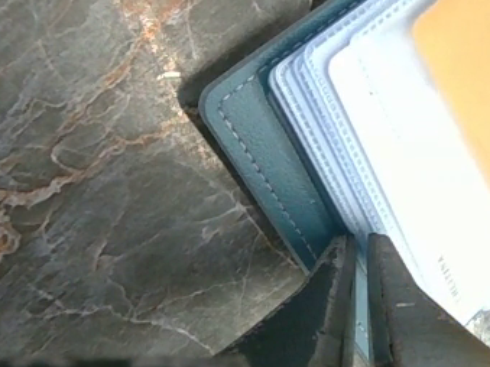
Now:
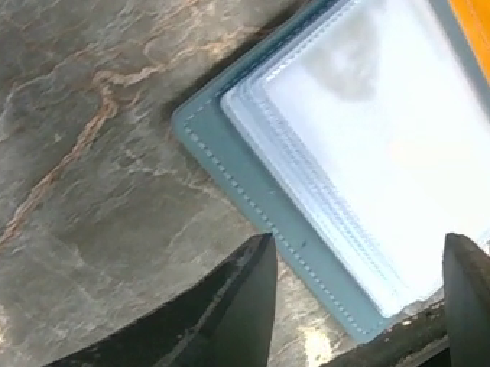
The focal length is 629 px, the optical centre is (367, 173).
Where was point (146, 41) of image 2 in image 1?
[53, 143]
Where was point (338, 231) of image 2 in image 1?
hidden
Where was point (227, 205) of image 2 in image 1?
[185, 336]
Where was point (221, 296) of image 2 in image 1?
on the gripper
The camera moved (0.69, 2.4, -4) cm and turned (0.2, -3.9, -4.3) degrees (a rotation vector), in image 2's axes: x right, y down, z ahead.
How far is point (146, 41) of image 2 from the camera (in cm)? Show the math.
Match in image 1: (53, 143)
Lens distortion: small
Without the rotation = (53, 143) rotated by (-0.2, 3.9, 4.3) degrees = (108, 125)
Parallax in y = 125 − 41 = 84 px
Pixels from centre = 125 − 173 = -48 px
Depth = (focal length × move down − pixels from centre × move ahead) / parallax = (629 × 2.4 − (-48) × (-4)) / 84 = (1509.6 − 192) / 84 = 1317.6 / 84 = 15.7 cm
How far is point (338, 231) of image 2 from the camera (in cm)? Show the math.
Match in image 1: hidden, so can't triangulate
Estimated depth ≈ 18.7 cm
